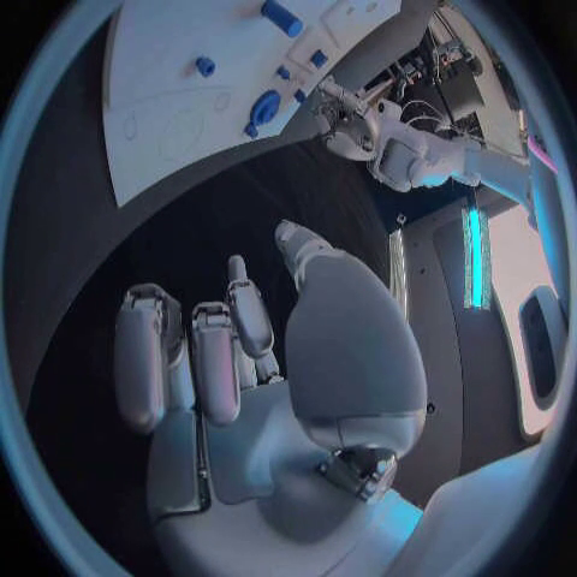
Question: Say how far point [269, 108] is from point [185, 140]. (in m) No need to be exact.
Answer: approximately 0.15 meters

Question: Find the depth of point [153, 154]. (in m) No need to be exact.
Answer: approximately 0.13 meters

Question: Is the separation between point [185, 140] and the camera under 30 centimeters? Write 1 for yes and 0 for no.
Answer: 1

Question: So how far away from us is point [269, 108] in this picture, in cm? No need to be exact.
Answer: approximately 21 centimeters

